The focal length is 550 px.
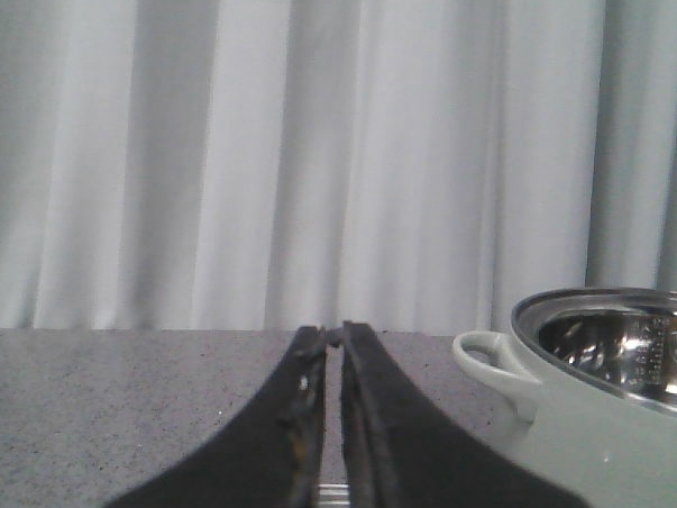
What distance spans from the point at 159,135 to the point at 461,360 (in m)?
0.48

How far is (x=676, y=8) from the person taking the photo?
0.66 m

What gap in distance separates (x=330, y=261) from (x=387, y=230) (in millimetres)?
83

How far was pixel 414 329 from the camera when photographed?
0.72m

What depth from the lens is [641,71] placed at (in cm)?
68.3

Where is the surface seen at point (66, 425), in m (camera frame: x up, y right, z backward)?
(-0.144, -0.229, -0.475)

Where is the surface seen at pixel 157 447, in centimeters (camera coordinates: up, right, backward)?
(-15.4, -14.4, -44.9)

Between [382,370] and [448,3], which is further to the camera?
[448,3]

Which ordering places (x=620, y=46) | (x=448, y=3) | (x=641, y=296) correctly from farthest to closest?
(x=620, y=46) > (x=448, y=3) > (x=641, y=296)

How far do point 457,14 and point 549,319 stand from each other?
0.41 meters

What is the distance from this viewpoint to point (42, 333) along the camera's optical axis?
67.3 centimetres

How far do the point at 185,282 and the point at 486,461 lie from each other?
0.67 metres

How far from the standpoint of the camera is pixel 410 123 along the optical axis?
2.173ft

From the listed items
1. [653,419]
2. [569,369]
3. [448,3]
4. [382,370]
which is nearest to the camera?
[382,370]

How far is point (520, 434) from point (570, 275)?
0.44m

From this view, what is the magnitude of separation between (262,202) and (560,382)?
1.481 ft

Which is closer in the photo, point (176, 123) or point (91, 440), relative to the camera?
point (91, 440)

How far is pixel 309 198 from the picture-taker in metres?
0.69

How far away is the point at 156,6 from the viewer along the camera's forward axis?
24.30 inches

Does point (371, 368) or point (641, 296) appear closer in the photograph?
point (371, 368)

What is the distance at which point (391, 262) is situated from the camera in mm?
697

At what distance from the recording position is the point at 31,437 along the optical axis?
456 millimetres

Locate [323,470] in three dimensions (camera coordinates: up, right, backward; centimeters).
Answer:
(-16.3, -1.1, -42.6)
